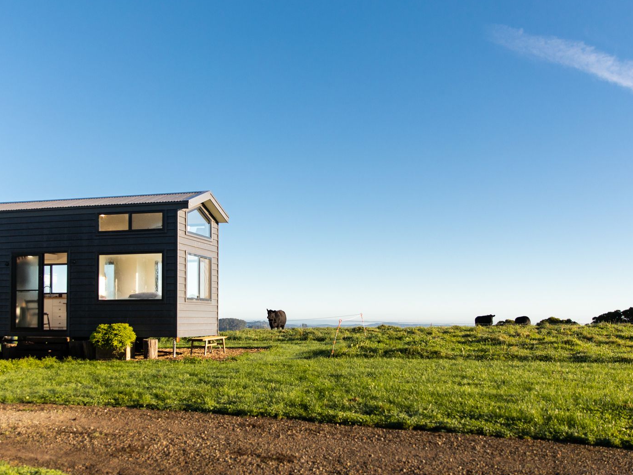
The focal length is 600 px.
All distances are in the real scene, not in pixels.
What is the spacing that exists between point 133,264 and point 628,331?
14.8 metres

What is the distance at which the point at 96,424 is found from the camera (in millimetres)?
7195

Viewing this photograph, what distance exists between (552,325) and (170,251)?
16100 mm

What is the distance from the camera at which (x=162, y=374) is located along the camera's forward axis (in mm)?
10986

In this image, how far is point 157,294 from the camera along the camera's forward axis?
14.9 meters

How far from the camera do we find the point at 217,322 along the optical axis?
17.4 metres

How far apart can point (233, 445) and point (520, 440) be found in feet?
9.71

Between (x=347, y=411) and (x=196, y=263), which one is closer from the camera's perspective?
(x=347, y=411)

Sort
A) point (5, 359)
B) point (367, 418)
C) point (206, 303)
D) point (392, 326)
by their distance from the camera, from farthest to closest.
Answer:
point (392, 326)
point (206, 303)
point (5, 359)
point (367, 418)

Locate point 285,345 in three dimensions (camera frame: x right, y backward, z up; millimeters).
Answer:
(-979, -18593, -3329)

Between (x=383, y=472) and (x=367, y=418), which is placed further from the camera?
(x=367, y=418)

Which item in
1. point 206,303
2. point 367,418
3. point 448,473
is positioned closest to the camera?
point 448,473

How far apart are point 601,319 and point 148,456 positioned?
101ft

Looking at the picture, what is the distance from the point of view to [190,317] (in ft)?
50.6

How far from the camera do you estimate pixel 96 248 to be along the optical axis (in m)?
15.0

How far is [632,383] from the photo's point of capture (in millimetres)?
9839

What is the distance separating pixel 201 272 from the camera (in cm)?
1628

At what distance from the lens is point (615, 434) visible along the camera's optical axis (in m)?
6.63

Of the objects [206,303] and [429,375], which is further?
[206,303]

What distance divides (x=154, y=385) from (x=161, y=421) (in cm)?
237

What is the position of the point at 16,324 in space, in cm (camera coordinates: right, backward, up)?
(-798, -1539, -232)

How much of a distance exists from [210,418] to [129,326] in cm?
752

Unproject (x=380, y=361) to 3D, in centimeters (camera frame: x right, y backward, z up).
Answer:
(131, -1292, -261)
